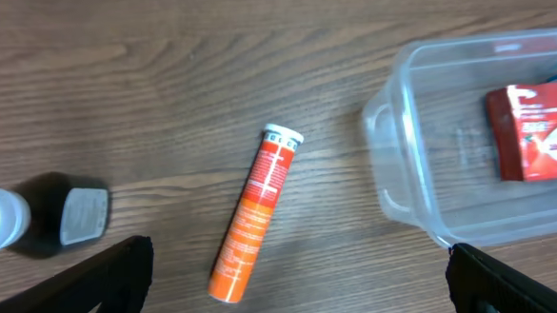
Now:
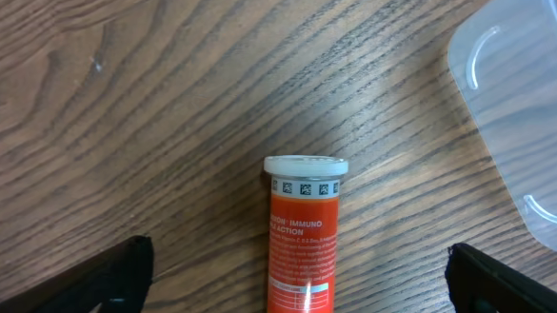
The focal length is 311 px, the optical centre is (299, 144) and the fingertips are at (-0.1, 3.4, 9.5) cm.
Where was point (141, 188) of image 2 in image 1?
[190, 123]
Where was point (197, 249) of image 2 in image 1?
[207, 165]
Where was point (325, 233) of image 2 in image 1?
[283, 164]
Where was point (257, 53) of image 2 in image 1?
[275, 79]
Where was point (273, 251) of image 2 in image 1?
[255, 167]
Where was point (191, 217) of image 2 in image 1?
[212, 146]
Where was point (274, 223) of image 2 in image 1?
[261, 153]
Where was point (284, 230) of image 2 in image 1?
[265, 157]
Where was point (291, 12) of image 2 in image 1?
[297, 66]
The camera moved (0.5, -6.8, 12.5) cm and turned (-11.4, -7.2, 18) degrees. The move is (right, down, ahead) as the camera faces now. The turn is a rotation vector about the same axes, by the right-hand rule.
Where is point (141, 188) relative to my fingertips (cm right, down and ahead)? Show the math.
Same point in image 1: (190, 123)
Lens distortion: small
Corrected for the turn = (190, 123) rotated by (11.4, 7.2, -18) degrees = (219, 91)
Shift in y = 91 - 188 = -97 px
Pixels from centre = 91 - 144 = -53 px
Depth = (focal length · move down - pixels from centre · move ahead) / shift = (311 · (-6.8) - (-53) · 12.5) / (-97) = (-2114.8 - (-662.5)) / (-97) = -1452.3 / (-97) = 15.0 cm
Right of the camera = (x - centre x) · depth / focal length = (141 - 299) · 15.0 / 311 = -7.6 cm
Down from the camera = (y - centre y) · depth / focal length = (188 - 144) · 15.0 / 311 = 2.1 cm
From the fingertips = (right, down, depth) - fingertips = (-7.6, 2.1, 15.0) - (-0.1, 3.4, 9.5) = (-7.5, -1.3, 5.5) cm
Would the fingertips close on that exact spot? no
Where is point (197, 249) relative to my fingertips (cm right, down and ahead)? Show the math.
Same point in image 1: (207, 165)
Lens distortion: small
Corrected for the turn = (207, 165) rotated by (11.4, 7.2, -18) degrees = (249, 125)
Shift in y = 125 - 249 = -124 px
Pixels from centre = 125 - 144 = -19 px
Depth = (focal length · move down - pixels from centre · move ahead) / shift = (311 · (-6.8) - (-19) · 12.5) / (-124) = (-2114.8 - (-237.5)) / (-124) = -1877.3 / (-124) = 15.1 cm
Right of the camera = (x - centre x) · depth / focal length = (197 - 299) · 15.1 / 311 = -5.0 cm
Down from the camera = (y - centre y) · depth / focal length = (249 - 144) · 15.1 / 311 = 5.1 cm
From the fingertips = (right, down, depth) - fingertips = (-5.0, 5.1, 15.1) - (-0.1, 3.4, 9.5) = (-4.9, 1.7, 5.6) cm
Would the fingertips close on that exact spot? no
